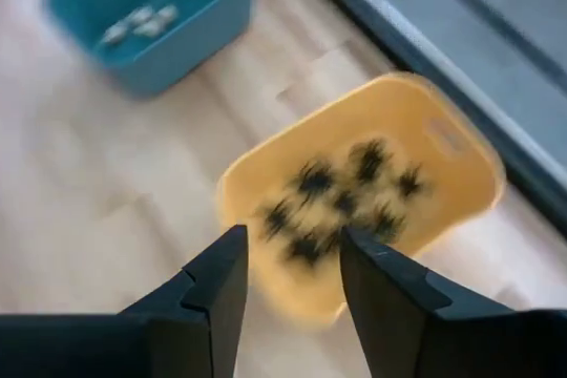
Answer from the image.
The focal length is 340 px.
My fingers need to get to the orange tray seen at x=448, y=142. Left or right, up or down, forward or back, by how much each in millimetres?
106 mm right; 6 mm up; 121 mm forward

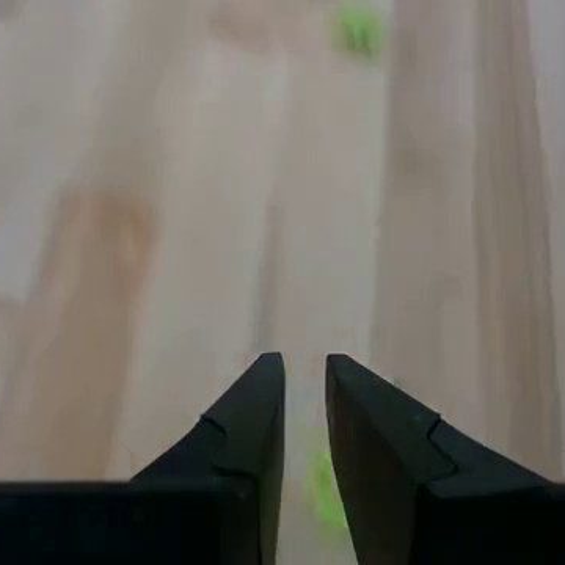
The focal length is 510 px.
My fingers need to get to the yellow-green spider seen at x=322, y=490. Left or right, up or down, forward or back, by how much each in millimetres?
12 mm right; 75 mm down; 49 mm forward

